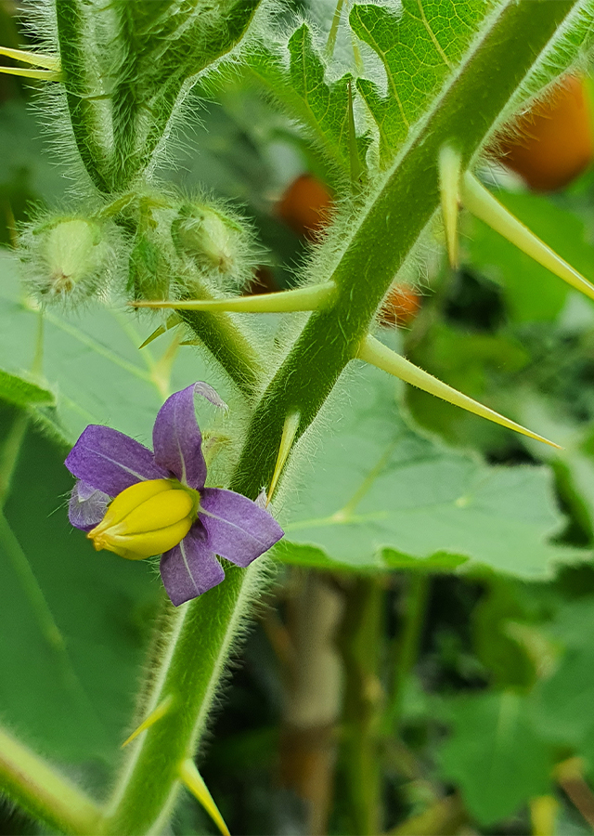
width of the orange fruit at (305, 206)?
Roughly 1.2 centimetres
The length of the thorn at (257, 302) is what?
Roughly 1.4 centimetres
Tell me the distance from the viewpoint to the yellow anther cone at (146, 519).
Roughly 9.0 centimetres
